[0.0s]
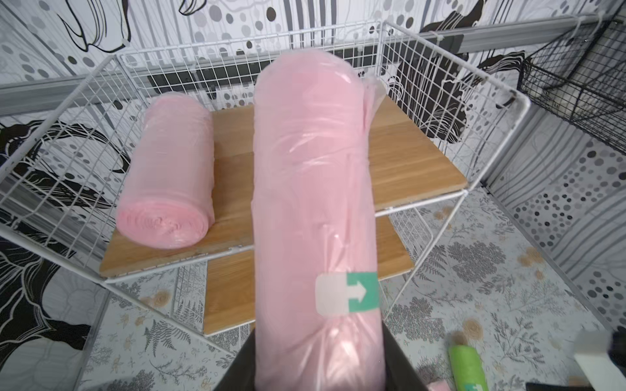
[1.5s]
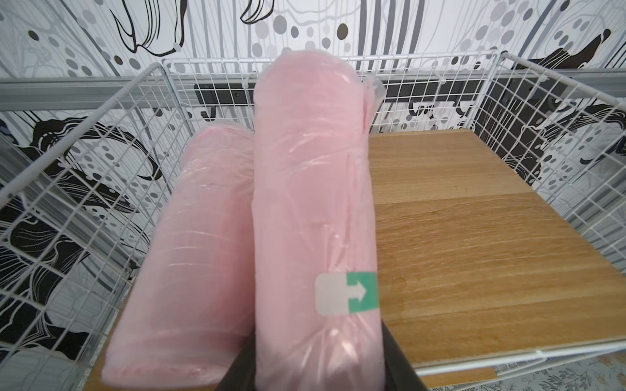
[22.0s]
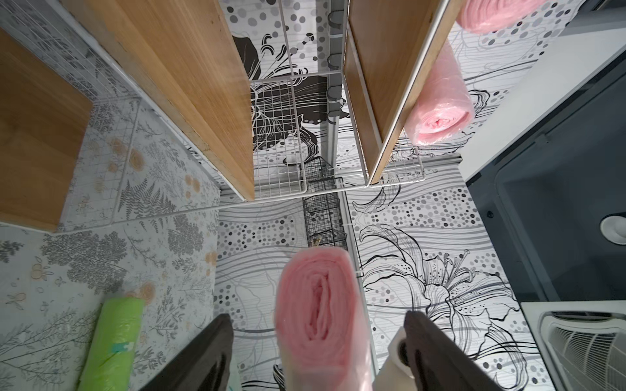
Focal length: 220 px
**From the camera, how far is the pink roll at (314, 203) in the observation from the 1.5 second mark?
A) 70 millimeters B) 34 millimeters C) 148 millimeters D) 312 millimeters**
A

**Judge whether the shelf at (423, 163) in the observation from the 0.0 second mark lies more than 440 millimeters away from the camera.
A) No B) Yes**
A

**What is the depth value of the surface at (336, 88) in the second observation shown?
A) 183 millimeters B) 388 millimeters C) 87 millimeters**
C

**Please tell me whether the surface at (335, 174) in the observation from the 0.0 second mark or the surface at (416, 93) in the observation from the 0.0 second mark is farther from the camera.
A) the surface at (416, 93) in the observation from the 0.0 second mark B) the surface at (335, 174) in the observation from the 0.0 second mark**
A

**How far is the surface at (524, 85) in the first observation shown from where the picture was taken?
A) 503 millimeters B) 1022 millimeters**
A

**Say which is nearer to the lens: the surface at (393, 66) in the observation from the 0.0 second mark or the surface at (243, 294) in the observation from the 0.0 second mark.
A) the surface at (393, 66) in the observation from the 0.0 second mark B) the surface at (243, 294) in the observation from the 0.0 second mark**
B

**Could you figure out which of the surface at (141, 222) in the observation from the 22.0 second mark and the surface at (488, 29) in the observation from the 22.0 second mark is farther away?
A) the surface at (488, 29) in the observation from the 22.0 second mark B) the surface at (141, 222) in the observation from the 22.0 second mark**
B

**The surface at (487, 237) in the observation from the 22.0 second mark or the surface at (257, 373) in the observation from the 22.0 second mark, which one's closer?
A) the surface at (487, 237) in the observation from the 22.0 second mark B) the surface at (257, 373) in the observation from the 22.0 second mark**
B

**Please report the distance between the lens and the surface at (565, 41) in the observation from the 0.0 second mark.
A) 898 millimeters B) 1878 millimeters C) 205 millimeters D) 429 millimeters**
D

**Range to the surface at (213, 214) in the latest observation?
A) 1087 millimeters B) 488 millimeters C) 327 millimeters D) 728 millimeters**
D

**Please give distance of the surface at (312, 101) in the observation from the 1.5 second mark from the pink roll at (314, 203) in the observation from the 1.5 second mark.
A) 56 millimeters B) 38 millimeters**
B

